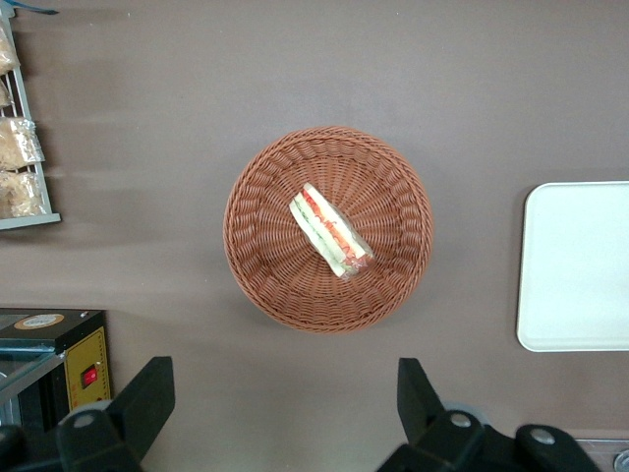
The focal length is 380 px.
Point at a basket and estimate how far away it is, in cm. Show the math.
Pixel: (257, 265)
Edge pixels: (223, 230), (432, 230)
Span in pixels = 432 - 223 = 209 px
True span ≈ 29.2 cm
Distance from the camera = focal length * true span / span in pixels = 380 * 29.2 / 209 = 53.1 cm
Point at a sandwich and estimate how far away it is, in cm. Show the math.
Pixel: (330, 231)
Edge pixels: (312, 244), (344, 218)
Span in pixels = sqrt((344 - 312)^2 + (244 - 218)^2) = 41 px
True span ≈ 5.4 cm
Distance from the camera = focal length * true span / span in pixels = 380 * 5.4 / 41 = 50.0 cm
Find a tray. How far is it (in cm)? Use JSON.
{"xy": [581, 266], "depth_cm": 58.3}
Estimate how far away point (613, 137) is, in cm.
55.3
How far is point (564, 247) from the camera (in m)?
0.579
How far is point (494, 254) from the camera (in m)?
0.587
